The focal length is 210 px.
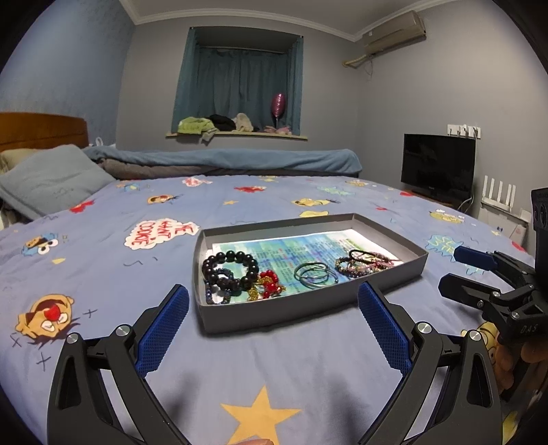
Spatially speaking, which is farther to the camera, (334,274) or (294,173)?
(294,173)

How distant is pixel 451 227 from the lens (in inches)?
16.79

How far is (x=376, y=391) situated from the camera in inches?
4.19

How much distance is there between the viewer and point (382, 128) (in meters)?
1.945

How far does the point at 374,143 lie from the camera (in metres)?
2.110

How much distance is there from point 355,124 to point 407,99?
954mm

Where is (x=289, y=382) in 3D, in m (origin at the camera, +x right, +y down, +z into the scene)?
(0.011, 0.115, 0.125)

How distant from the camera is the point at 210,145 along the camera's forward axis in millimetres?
2135

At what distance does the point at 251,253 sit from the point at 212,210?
0.854 feet

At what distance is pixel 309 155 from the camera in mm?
1258

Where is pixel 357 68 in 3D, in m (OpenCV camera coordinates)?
(1.120, -2.133, 2.098)

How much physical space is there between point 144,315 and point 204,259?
0.198m

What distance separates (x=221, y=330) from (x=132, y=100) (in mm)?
2614

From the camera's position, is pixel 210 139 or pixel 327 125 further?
pixel 327 125

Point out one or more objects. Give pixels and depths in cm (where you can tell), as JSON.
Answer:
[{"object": "TV", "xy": [438, 166], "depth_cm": 117.1}, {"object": "blue cartoon-print bedspread", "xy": [103, 260], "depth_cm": 25.3}, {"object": "black bead bracelet", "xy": [230, 269]}, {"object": "folded blanket", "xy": [223, 161], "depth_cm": 113.7}, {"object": "shallow grey tray", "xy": [308, 310], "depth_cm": 18.9}]

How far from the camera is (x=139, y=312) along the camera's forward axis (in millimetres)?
178

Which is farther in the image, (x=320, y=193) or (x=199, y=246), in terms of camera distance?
(x=320, y=193)

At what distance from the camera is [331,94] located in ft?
7.258
